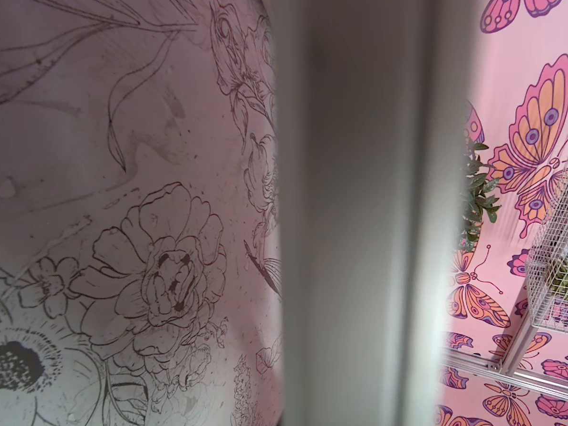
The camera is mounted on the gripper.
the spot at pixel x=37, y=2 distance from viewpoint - 13 cm
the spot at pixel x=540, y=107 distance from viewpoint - 45 cm
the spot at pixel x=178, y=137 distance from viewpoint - 20 cm
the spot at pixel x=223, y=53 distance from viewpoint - 22 cm
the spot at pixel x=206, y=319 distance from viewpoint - 24 cm
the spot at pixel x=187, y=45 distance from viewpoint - 20 cm
